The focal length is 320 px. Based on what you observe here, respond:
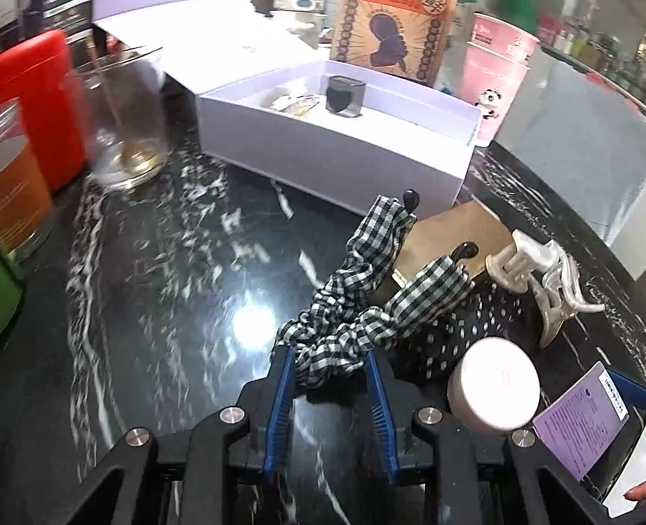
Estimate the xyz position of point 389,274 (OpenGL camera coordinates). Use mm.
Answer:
(30, -6, -141)

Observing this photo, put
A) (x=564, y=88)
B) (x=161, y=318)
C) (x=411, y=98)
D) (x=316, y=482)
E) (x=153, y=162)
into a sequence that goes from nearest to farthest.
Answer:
(x=316, y=482), (x=161, y=318), (x=153, y=162), (x=411, y=98), (x=564, y=88)

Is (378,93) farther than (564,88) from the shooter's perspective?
No

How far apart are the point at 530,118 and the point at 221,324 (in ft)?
3.21

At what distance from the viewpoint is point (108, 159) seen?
0.646 ft

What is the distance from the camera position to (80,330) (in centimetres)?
13.8

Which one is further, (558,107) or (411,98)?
(558,107)

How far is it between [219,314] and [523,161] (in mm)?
918

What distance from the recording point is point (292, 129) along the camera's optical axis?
211mm

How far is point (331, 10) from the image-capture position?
75.6 centimetres

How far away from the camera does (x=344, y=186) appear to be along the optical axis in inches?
8.73

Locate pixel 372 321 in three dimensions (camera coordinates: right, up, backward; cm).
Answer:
(1.9, -2.3, -12.1)

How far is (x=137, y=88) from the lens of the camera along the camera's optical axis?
173mm

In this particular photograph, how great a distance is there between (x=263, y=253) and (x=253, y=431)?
0.13 meters

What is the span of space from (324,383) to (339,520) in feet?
0.21

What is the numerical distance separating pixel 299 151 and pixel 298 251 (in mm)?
77

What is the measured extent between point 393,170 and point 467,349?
118mm

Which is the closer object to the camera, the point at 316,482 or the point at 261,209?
the point at 316,482

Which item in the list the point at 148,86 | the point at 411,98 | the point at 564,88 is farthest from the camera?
the point at 564,88

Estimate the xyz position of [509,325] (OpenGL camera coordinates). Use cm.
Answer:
(12.1, -4.0, -17.6)

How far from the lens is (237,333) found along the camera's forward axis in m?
0.15

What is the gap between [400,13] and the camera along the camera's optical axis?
1.023ft

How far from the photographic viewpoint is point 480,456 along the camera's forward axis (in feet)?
0.20
